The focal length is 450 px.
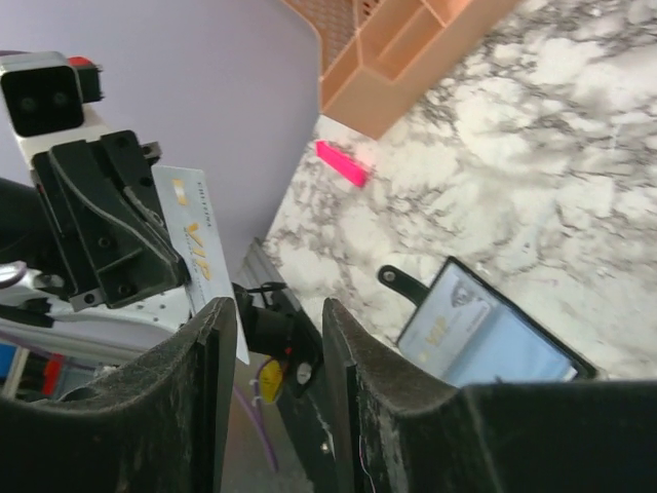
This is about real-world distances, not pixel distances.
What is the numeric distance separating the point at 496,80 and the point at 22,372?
2.461 m

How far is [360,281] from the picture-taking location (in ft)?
1.746

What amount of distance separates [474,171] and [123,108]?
0.564 meters

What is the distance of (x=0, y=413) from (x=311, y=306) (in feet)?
1.916

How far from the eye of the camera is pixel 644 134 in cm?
31.0

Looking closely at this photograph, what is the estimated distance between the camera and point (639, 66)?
328mm

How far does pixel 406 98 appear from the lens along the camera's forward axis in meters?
0.539

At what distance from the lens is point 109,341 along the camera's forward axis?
2.512ft

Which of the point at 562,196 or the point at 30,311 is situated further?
the point at 30,311

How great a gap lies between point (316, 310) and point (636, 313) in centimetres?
37.9

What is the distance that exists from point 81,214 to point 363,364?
0.223 meters

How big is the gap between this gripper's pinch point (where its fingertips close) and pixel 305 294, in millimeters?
492

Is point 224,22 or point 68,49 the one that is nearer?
point 68,49

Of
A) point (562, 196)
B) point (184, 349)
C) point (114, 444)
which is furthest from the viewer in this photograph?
point (562, 196)

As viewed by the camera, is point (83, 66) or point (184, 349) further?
point (83, 66)

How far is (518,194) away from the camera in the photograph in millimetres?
380

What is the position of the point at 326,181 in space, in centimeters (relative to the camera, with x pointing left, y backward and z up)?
(0.4, -68.7, 10.0)

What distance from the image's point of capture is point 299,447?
1.745ft

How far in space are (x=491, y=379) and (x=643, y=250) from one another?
0.131 meters

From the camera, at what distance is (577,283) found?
12.47 inches

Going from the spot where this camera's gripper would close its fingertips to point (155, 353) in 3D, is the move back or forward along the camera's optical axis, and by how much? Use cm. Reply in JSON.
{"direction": "back", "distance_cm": 5.6}

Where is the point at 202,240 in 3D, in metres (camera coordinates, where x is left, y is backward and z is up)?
(0.052, -0.179, 0.002)

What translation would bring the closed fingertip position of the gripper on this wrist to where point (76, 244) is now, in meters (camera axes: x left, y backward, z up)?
(0.135, -0.109, 0.021)

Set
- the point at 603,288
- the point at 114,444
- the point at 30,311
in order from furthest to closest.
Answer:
the point at 30,311 → the point at 603,288 → the point at 114,444

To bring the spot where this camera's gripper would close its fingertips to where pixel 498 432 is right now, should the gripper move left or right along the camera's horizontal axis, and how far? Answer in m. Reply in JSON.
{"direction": "right", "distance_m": 0.029}

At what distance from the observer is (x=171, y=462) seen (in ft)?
0.241

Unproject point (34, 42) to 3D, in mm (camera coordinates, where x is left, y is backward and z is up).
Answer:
(434, -621, 301)
